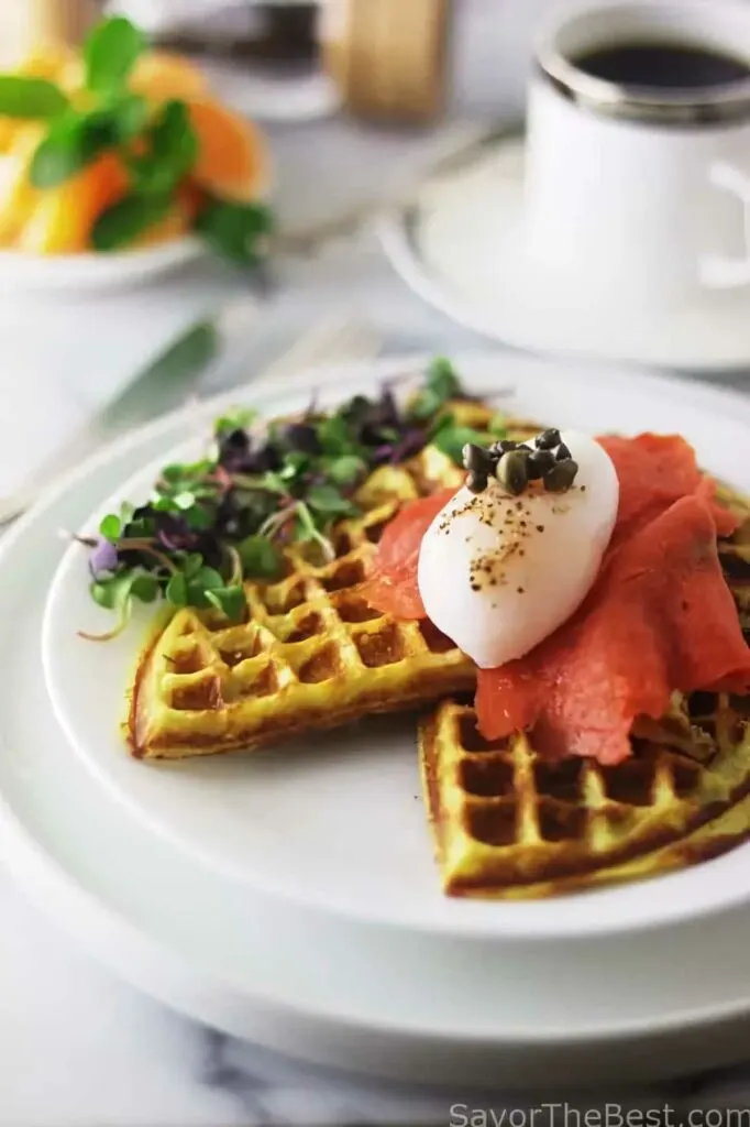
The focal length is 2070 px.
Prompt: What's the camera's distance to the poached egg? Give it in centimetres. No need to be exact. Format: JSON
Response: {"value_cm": 49}

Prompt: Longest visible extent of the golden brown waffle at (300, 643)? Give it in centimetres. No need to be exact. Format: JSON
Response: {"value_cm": 13}

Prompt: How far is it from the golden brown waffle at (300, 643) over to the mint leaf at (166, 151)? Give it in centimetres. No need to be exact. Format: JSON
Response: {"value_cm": 25}

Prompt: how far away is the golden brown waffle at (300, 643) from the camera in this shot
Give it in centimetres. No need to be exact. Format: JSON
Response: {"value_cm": 51}

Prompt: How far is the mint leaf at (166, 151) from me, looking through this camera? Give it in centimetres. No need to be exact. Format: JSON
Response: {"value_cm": 70}

